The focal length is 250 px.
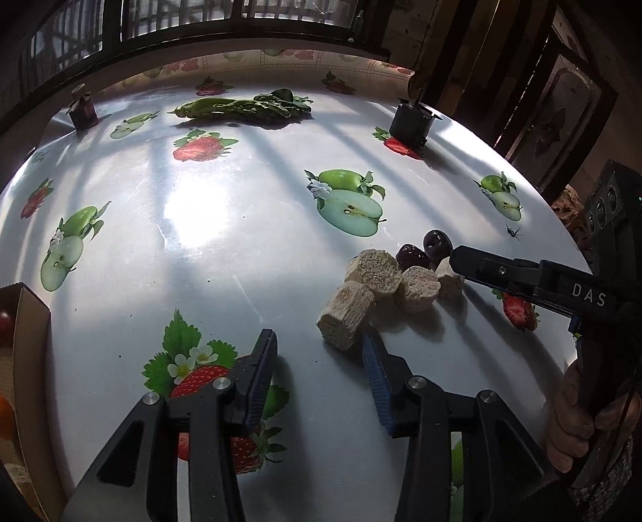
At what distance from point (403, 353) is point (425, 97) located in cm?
146.3

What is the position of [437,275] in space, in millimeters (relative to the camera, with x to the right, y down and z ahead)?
(85, 3, 164)

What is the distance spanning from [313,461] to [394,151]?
0.335m

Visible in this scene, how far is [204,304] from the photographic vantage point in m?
0.134

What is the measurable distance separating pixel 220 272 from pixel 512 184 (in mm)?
417

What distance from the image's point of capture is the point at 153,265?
139 millimetres

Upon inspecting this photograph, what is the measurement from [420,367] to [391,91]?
1.992 ft

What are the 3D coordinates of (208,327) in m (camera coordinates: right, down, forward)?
(-0.063, 0.032, 0.127)

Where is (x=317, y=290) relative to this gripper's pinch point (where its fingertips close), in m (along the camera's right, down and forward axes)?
(-0.002, -0.023, 0.023)

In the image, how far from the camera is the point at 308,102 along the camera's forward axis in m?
0.344

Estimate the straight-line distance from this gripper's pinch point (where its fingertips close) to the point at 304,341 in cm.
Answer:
1.0

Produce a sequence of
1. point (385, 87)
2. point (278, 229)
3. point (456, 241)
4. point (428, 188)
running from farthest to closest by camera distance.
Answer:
point (385, 87)
point (428, 188)
point (456, 241)
point (278, 229)

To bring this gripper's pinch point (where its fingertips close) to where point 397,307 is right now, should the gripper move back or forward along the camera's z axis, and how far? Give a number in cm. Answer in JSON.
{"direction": "forward", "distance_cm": 2.6}

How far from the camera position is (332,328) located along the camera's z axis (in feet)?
0.405

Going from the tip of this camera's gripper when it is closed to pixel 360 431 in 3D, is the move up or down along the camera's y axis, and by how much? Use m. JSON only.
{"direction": "down", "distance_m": 0.051}

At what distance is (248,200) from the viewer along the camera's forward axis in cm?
18.6

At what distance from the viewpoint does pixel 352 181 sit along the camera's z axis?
227mm

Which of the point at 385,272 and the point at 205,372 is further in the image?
the point at 385,272

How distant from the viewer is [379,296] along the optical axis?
5.54 inches

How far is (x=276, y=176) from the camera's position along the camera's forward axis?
21.0 centimetres

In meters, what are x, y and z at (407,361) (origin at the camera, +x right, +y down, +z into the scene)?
(0.053, 0.055, 0.137)

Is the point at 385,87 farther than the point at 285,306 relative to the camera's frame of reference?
Yes

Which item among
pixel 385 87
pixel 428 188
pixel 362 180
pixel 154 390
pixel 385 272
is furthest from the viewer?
pixel 385 87

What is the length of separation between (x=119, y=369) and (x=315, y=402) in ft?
0.378

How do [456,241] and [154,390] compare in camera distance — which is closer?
[154,390]

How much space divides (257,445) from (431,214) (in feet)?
0.784

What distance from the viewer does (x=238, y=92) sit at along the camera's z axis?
1.137ft
